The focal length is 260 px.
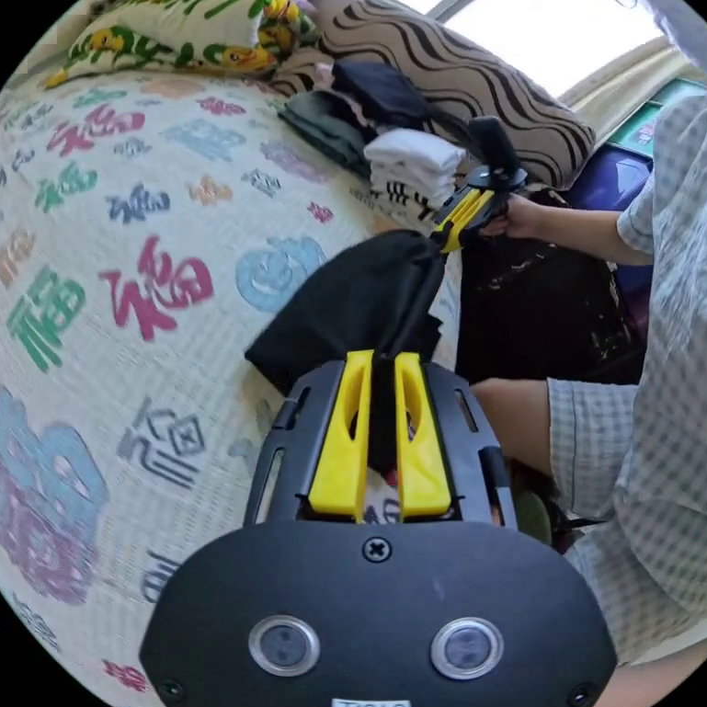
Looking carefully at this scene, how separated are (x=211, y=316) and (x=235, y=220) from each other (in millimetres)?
186

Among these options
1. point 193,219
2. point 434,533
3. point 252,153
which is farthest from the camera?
point 252,153

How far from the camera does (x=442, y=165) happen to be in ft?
1.588

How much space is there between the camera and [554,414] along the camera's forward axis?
1.249ft

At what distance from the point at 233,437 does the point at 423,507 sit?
255 millimetres

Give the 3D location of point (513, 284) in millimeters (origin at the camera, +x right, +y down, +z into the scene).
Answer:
(553, -242, 771)

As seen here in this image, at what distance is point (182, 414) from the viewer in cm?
24.3

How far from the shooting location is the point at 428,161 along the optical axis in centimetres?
47.9

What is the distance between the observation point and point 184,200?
33.1cm

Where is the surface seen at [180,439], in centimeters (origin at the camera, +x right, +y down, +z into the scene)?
(-18.2, 8.9, 23.1)

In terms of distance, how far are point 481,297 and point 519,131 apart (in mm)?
708

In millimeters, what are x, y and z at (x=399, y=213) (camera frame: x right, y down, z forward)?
(118, -380, 635)

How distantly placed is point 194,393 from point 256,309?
138mm

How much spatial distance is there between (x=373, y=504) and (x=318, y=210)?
539mm

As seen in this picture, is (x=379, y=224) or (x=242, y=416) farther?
(x=379, y=224)

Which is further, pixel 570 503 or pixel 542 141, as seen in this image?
pixel 542 141

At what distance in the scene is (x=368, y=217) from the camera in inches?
22.82

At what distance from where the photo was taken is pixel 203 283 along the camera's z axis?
0.308 meters

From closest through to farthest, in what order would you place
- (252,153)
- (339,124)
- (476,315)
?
(252,153) → (339,124) → (476,315)

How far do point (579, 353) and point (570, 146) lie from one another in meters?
0.866

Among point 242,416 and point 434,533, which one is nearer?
point 434,533

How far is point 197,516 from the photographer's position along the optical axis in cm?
20.8

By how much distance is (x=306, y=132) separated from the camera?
0.599 meters
